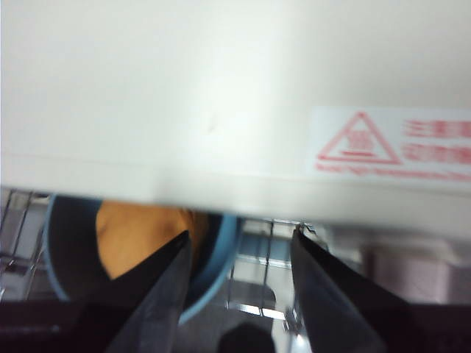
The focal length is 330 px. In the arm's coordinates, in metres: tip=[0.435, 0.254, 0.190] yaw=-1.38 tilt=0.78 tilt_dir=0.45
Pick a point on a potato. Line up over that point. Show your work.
Potato: pixel (140, 228)
Where the gripper would land: (241, 239)
Error right in the picture ≈ -0.063 m
Error up in the picture ≈ 0.013 m
Picture right, in the arm's axes = (cos(yaw), sin(yaw)) = (cos(-1.38), sin(-1.38)) = (0.190, -0.982)
Picture up, in the arm's axes = (-sin(yaw), cos(yaw)) = (0.982, 0.190)
Move = error right * picture right + error up * picture up = -0.063 * (0.190, -0.982) + 0.013 * (0.982, 0.190) = (0.001, 0.064) m
Target = tip + move = (0.435, 0.254) + (0.001, 0.064) = (0.436, 0.318) m
Distance to move = sqrt(0.001^2 + 0.064^2) = 0.064 m
Lined up before moving (within 0.02 m)? 0.064 >= 0.02, so no
